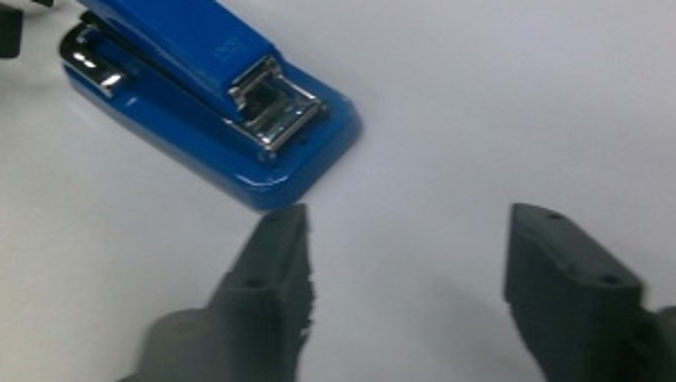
[request] Could you estimate how far point (375, 159) is from the camera in meters? Use a full sentence.
[reply] The distance between the lens and point (375, 159) is 0.162 m.
[request] How far does the camera sit from point (650, 36) in meters? Use a full sentence.
[reply] As far as I can tell, point (650, 36) is 0.173 m from the camera.
[request] Next, the distance between point (59, 345) and point (375, 159). Measure in meters. Use a full sentence.
[reply] Taking depth into account, point (59, 345) and point (375, 159) are 0.111 m apart.
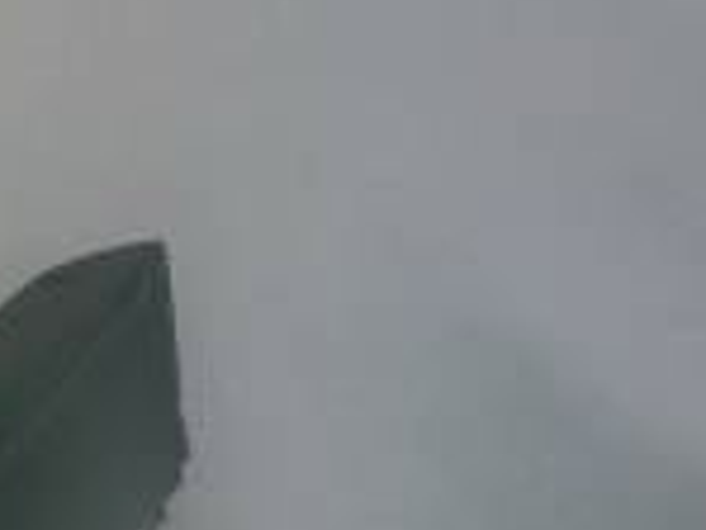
[request] Could you estimate how far point (613, 276) is from the camera in meters? Use a full sentence.
[reply] The distance between the lens and point (613, 276) is 0.161 m.
[request] How far does the camera sit from point (390, 205) in meters? Use a full sentence.
[reply] As far as I can tell, point (390, 205) is 0.178 m from the camera.
[request] Next, the distance between point (7, 257) and point (613, 276). Measure in meters. Use a full sentence.
[reply] Taking depth into account, point (7, 257) and point (613, 276) are 0.104 m apart.
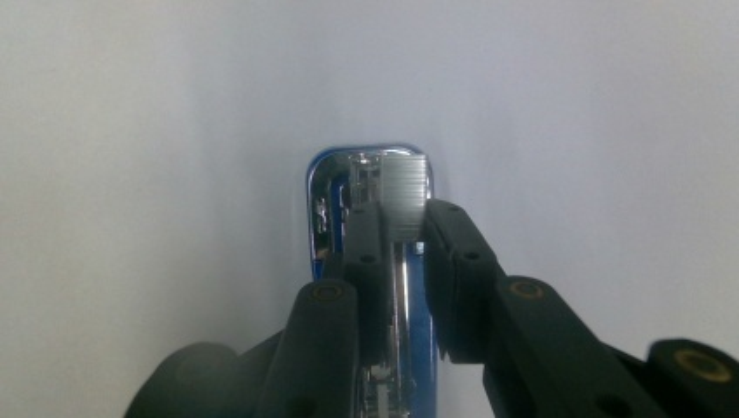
[request] Could you estimate how far point (234, 128) is from the camera in meters? Use a full sentence.
[reply] The distance between the lens and point (234, 128) is 0.179 m.
[request] How far does the camera sit from point (691, 337) in meters? Use a full sentence.
[reply] As far as I can tell, point (691, 337) is 0.181 m from the camera.
[request] Next, the distance between point (234, 128) and point (105, 77). Measure in meters. Use a full sentence.
[reply] Taking depth into account, point (234, 128) and point (105, 77) are 0.066 m apart.
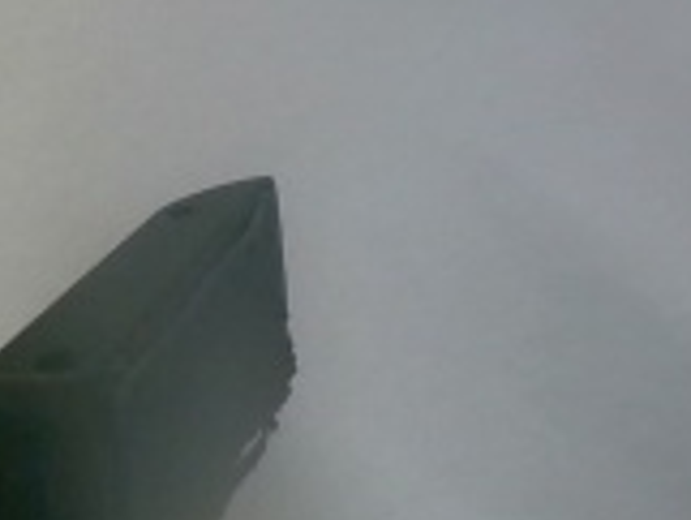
[request] Could you estimate how far point (57, 350) is from the camera in meters? Use a full sentence.
[reply] The distance between the lens and point (57, 350) is 0.072 m.
[request] How far does the camera sit from point (379, 174) in meters? Use a full sentence.
[reply] As far as I can tell, point (379, 174) is 0.171 m from the camera.
[request] Next, the distance between point (654, 62) and point (590, 376). Measure in meters. Use a full sentence.
[reply] Taking depth into account, point (654, 62) and point (590, 376) are 0.062 m apart.
